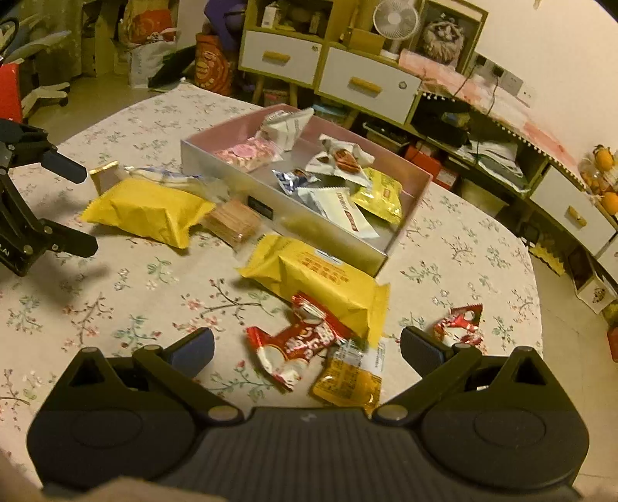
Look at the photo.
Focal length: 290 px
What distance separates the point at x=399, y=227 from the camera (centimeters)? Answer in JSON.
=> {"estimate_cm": 31.8}
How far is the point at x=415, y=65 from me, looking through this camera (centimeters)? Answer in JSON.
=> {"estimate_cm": 78.3}
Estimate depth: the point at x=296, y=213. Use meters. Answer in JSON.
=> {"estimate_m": 0.249}
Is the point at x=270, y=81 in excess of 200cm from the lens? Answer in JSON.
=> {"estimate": false}
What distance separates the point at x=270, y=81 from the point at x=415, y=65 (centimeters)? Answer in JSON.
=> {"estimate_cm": 62.2}
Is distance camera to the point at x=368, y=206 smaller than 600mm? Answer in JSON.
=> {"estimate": true}
